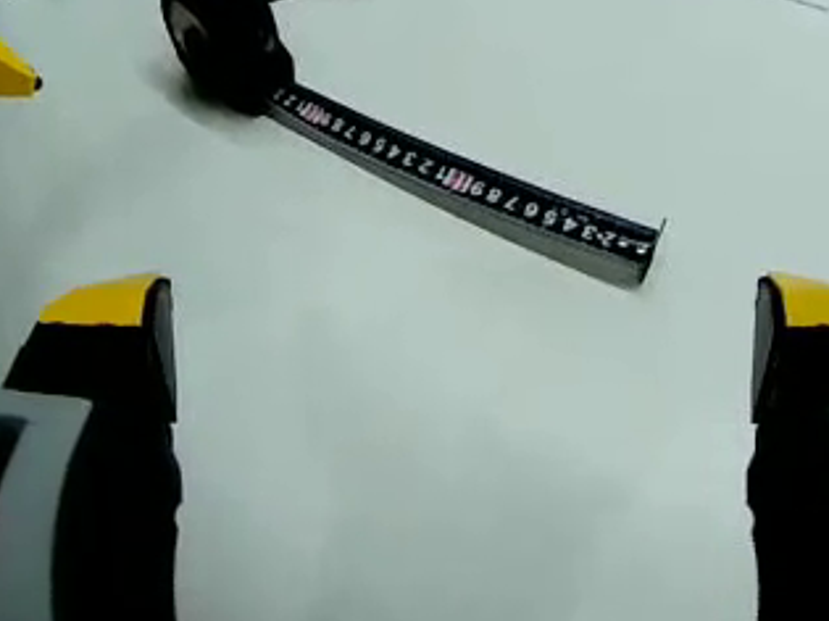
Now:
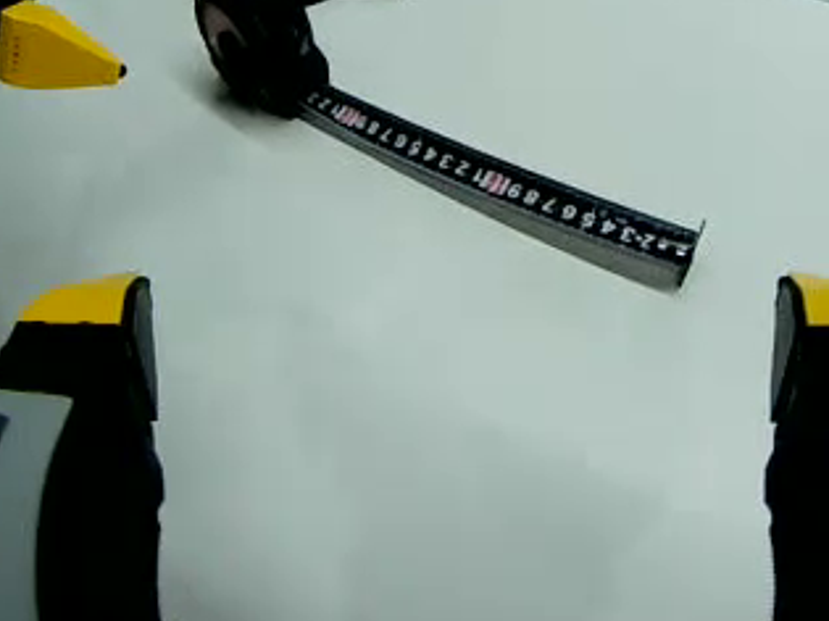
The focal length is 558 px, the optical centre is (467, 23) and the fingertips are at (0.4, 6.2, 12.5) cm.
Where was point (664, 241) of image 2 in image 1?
[624, 239]
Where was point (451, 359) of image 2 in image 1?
[417, 356]
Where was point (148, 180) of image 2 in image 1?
[118, 178]
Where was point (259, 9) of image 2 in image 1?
[223, 6]
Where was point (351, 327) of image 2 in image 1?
[329, 323]
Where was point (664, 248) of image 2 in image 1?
[624, 246]
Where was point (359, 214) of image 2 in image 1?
[327, 212]
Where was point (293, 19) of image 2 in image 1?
[258, 16]
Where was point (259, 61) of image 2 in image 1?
[223, 58]
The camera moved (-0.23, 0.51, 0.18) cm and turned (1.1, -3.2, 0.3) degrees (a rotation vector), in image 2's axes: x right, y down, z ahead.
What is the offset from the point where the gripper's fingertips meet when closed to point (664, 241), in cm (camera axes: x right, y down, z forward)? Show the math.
In image 1: (624, 239)
Lens distortion: too large to triangulate
Depth by eye ≈ 22.9 cm
Right of the camera ≈ 9.0 cm
Down from the camera ≈ 9.9 cm
From the fingertips = (right, down, depth) - fingertips = (9.0, 9.9, 22.9) - (0.4, 6.2, 12.5) = (8.6, 3.7, 10.4) cm
Between the fingers? no
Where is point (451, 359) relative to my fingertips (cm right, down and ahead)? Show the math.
In image 1: (417, 356)
Lens distortion: too large to triangulate
Depth by eye ≈ 20.3 cm
Right of the camera ≈ -0.7 cm
Down from the camera ≈ 14.0 cm
From the fingertips = (right, down, depth) - fingertips = (-0.7, 14.0, 20.3) - (0.4, 6.2, 12.5) = (-1.1, 7.8, 7.8) cm
Between the fingers? no
